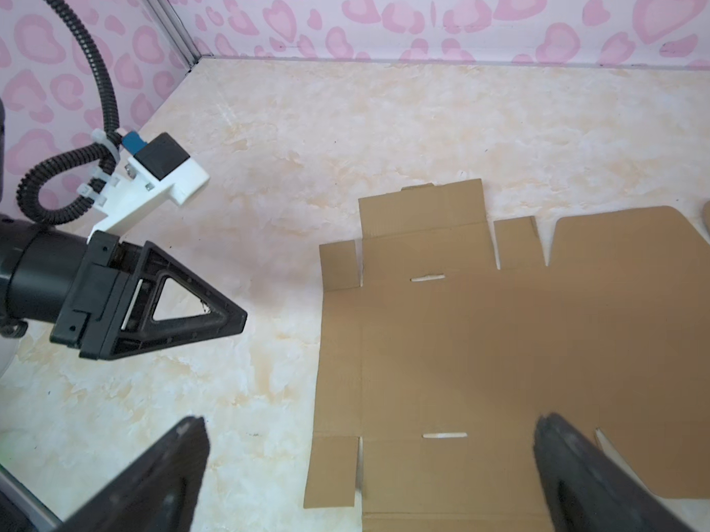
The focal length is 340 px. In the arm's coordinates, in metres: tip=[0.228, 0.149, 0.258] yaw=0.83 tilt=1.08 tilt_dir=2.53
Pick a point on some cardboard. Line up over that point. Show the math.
Cardboard: pixel (683, 345)
Spot straight below the gripper: (435, 469)
Error right in the image ~ 0.224 m
Error up in the image ~ 0.083 m
Image right, in the arm's axes = (cos(yaw), sin(yaw)) = (cos(0.83), sin(0.83)) = (0.675, 0.738)
Image up, in the arm's axes = (-sin(yaw), cos(yaw)) = (-0.738, 0.675)
Move = error right * image right + error up * image up = 0.224 * (0.675, 0.738) + 0.083 * (-0.738, 0.675) = (0.090, 0.221) m
Goal = tip + move = (0.228, 0.149) + (0.090, 0.221) = (0.318, 0.370) m
Distance to move = sqrt(0.090**2 + 0.221**2) = 0.239 m
Lined up before the move (within 0.02 m)? 0.239 >= 0.02, so no
